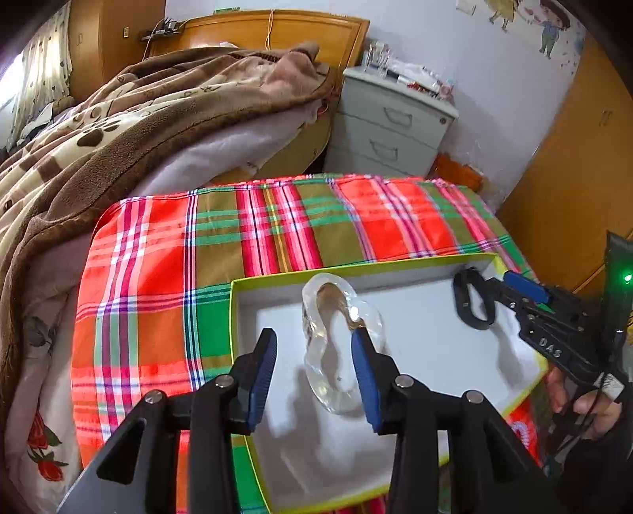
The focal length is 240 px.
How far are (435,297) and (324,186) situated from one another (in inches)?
6.75

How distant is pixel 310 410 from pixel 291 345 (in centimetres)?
4.8

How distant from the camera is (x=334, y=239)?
223 millimetres

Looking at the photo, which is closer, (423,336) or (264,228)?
(423,336)

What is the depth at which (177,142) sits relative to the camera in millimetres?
318

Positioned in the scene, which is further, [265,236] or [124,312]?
[265,236]

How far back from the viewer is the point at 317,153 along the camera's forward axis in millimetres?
797

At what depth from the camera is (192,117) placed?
0.349 m

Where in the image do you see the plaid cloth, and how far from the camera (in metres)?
[277,222], 0.227 metres

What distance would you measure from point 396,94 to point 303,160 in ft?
1.268

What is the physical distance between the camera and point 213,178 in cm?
40.6

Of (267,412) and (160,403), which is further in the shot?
(267,412)

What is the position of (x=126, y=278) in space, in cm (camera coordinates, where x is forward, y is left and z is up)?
(16.4, 16.0, -0.6)

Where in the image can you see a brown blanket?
(119,131)

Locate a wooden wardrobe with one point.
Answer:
(574, 166)

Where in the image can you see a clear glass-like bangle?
[336,340]

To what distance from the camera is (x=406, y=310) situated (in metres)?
0.198

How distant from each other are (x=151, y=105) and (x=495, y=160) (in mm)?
1531

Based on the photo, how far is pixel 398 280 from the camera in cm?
20.4

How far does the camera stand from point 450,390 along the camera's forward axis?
0.160 m

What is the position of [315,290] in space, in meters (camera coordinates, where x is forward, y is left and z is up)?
(0.158, -0.001, -0.012)
